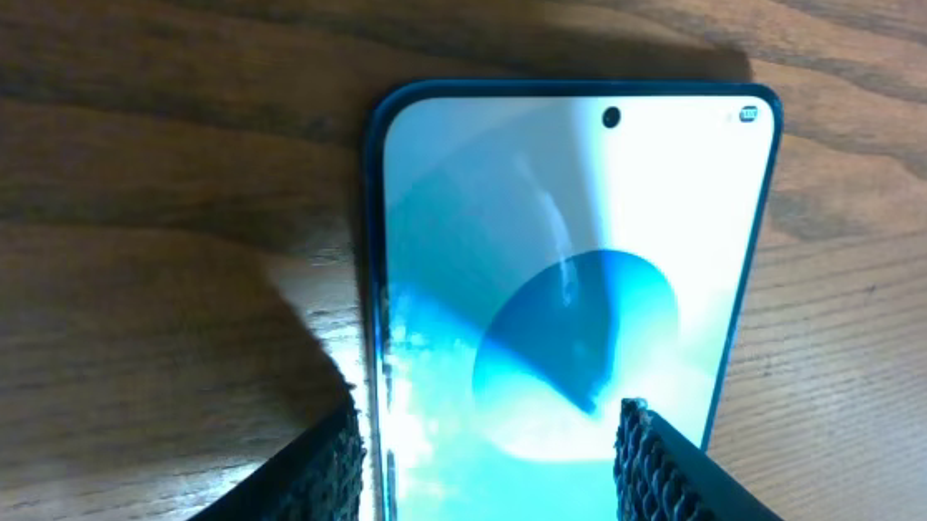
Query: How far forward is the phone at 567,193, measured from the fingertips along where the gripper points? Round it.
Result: 1 cm
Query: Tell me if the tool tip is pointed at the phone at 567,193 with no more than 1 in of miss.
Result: no
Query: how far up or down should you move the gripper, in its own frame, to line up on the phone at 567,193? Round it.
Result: up 4 cm
